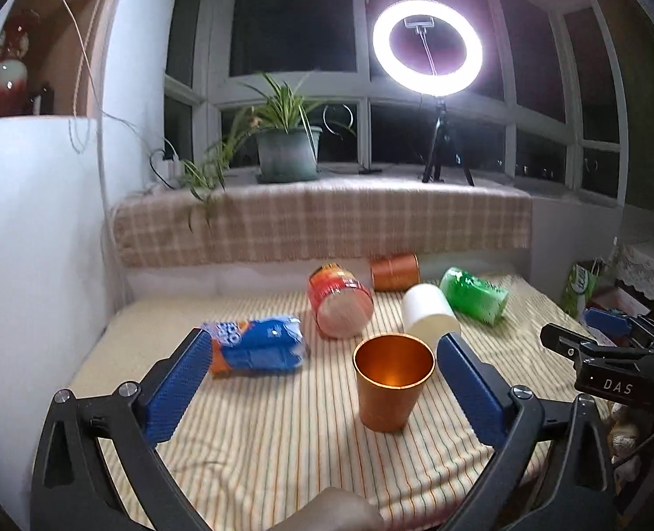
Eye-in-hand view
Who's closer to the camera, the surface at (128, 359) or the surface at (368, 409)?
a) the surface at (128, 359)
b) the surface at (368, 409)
b
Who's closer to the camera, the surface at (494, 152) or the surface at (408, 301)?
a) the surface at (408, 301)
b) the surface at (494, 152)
a
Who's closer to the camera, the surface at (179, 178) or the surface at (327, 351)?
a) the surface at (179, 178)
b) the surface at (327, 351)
b
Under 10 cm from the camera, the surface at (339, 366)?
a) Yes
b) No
b
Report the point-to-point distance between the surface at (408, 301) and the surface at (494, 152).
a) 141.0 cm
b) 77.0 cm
a
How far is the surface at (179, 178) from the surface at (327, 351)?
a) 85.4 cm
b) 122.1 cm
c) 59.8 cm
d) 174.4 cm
c
